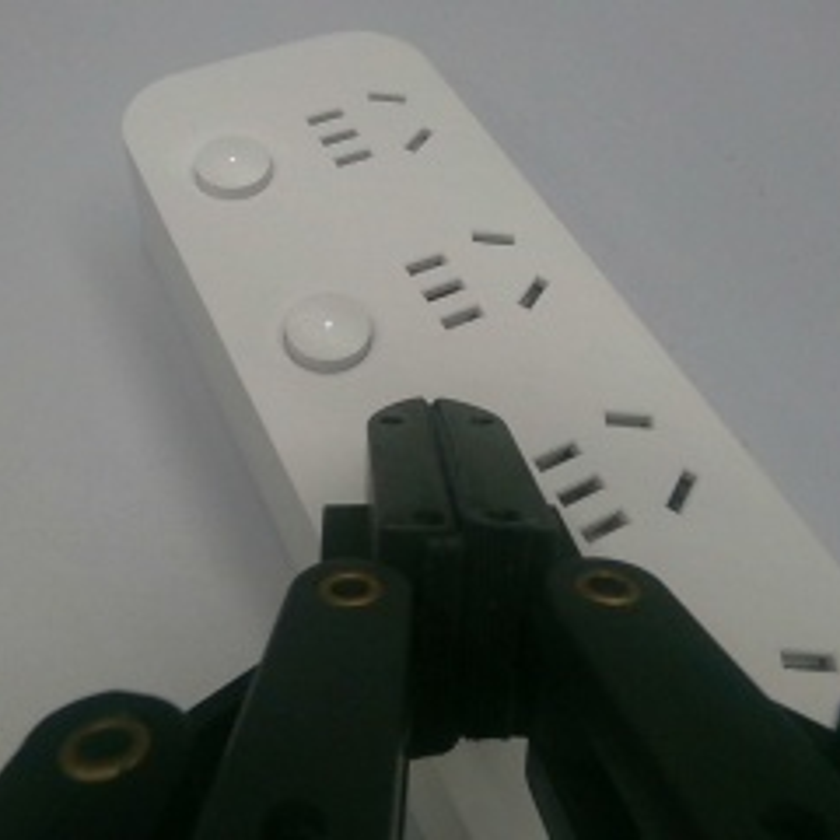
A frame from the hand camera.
Q1. Determine whether the button at pixel (327, 323) is wider than 0.03 meters.
A1. No

